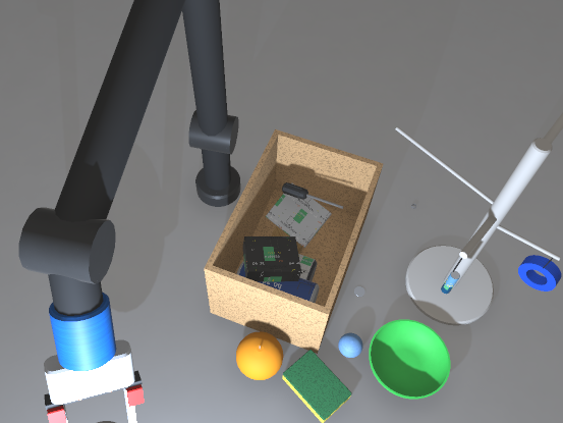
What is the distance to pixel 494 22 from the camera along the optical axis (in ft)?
4.826

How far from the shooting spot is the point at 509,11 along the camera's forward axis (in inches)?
58.96

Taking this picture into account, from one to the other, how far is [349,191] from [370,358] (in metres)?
0.309

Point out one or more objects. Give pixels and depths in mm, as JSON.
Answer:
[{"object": "sponge", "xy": [317, 385], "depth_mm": 922}, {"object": "box", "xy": [298, 217], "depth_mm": 1034}, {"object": "ball", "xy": [350, 345], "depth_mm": 947}]

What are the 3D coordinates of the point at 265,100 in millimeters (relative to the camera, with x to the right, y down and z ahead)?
(-37, -249, 1292)

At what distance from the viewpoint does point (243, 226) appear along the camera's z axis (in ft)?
3.265

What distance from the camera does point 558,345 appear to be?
1008 millimetres

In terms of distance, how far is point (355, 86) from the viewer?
1.329 meters

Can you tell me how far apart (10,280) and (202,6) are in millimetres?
616

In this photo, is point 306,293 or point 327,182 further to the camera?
point 327,182

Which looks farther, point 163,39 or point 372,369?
point 372,369

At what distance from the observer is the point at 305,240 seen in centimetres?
102.8

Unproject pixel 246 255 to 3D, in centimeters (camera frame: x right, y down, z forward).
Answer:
(-5.5, 7.0, 91.7)

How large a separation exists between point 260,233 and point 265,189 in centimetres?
9.1

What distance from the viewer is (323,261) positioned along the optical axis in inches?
42.22

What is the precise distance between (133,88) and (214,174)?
473mm

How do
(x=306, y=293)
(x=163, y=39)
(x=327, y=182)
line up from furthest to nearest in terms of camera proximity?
1. (x=327, y=182)
2. (x=306, y=293)
3. (x=163, y=39)

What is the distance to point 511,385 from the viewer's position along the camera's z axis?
3.163 ft
